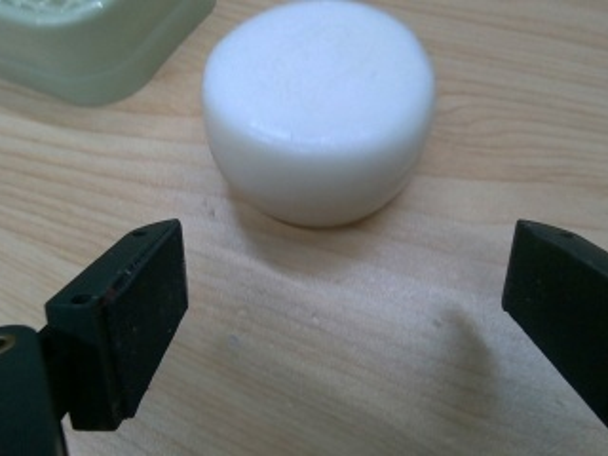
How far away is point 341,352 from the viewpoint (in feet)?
0.36

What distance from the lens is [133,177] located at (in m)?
0.14

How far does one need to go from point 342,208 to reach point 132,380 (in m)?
0.07

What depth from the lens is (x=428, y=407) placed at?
0.10 m

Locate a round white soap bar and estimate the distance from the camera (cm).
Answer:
[318, 107], 10.1 cm

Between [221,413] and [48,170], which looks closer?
[221,413]

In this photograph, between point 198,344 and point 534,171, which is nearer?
point 198,344

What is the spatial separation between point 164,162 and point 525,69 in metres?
0.14

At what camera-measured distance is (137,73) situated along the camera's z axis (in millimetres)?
154

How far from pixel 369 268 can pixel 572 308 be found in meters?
0.06

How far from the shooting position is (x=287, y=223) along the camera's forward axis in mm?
123

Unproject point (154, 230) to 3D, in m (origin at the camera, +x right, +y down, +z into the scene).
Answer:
(-0.031, 0.001, 0.086)

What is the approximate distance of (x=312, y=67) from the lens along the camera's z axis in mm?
107

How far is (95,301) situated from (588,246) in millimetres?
86

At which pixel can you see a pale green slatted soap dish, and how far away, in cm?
[71, 37], 13.3 cm

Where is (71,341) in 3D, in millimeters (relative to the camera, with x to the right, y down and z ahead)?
(-35, 17, 62)

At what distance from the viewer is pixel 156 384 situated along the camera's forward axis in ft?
0.35

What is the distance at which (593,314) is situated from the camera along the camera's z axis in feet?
0.23
